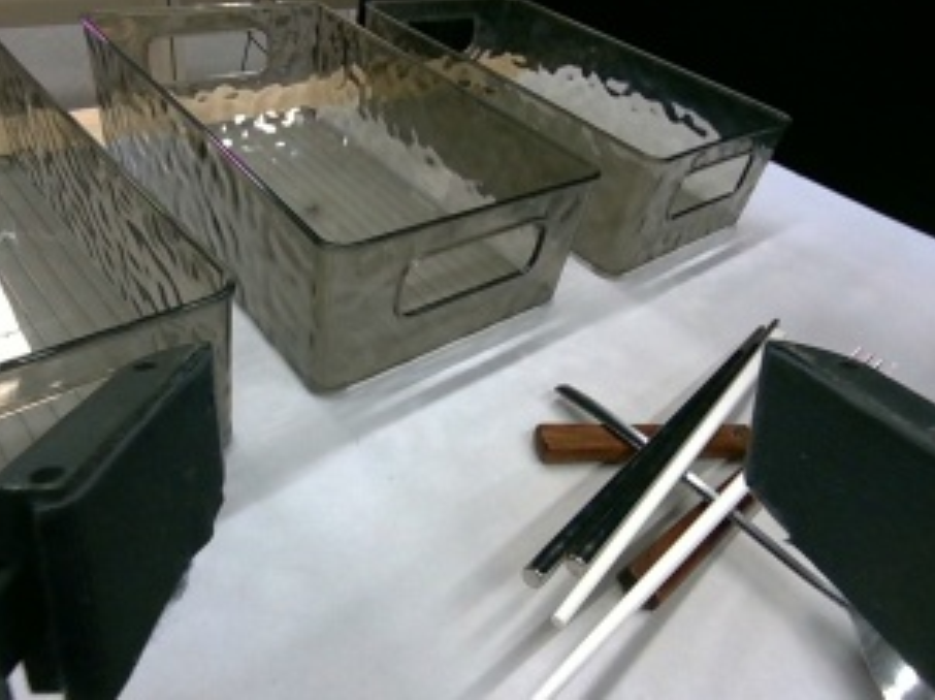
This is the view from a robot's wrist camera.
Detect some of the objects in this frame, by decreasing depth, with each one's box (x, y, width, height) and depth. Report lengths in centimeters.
1. clear gray plastic bin: [84, 0, 514, 390], 40.0 cm
2. white chopstick: [551, 347, 211, 282], 32.2 cm
3. brown wooden chopstick: [536, 421, 216, 44], 27.0 cm
4. white chopstick: [533, 474, 216, 226], 24.4 cm
5. black chopstick: [523, 319, 254, 266], 22.4 cm

